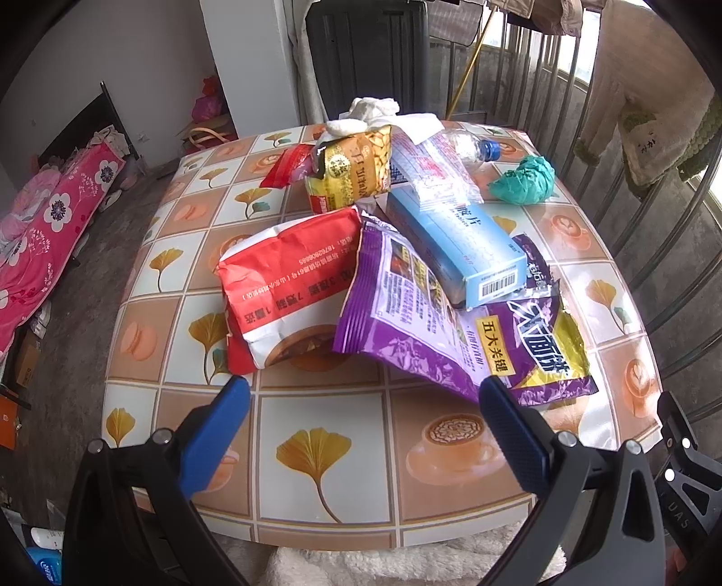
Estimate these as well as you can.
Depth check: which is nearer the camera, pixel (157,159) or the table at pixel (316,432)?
the table at pixel (316,432)
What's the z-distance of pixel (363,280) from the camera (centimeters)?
about 13.9 centimeters
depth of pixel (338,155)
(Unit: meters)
about 0.185 meters
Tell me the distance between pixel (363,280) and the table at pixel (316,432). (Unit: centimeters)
about 10.7 centimeters
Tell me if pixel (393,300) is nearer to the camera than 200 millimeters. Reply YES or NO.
YES
